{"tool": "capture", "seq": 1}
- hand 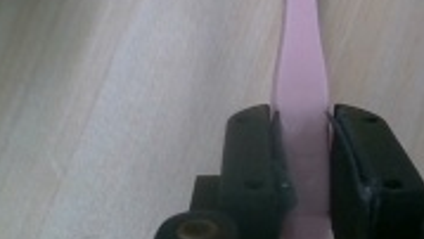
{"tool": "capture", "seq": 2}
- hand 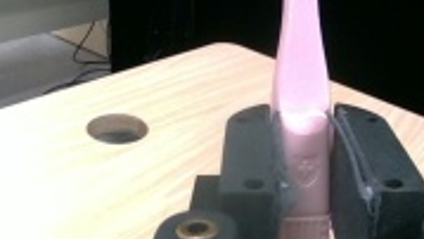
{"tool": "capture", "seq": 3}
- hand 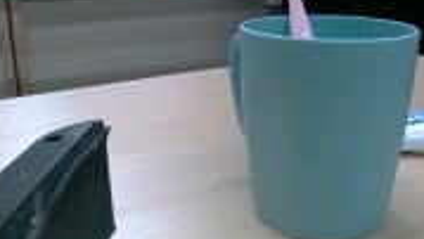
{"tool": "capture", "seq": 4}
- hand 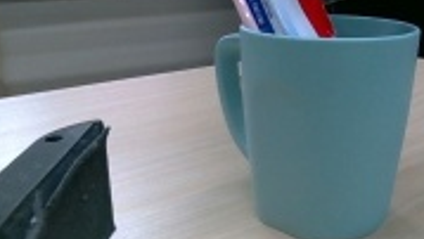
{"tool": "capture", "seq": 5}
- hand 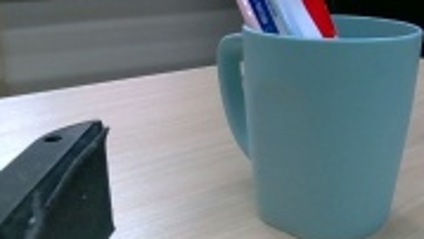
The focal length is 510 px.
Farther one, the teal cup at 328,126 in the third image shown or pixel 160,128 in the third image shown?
pixel 160,128 in the third image shown
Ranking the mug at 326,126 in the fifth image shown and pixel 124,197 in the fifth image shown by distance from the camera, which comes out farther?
pixel 124,197 in the fifth image shown
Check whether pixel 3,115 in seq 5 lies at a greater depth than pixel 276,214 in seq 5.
yes
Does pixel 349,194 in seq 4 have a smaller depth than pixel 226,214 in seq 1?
no
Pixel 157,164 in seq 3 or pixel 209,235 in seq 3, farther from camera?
pixel 157,164 in seq 3
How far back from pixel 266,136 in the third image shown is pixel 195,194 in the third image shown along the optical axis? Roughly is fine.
6cm
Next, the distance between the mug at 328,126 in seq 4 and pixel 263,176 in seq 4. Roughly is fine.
4cm
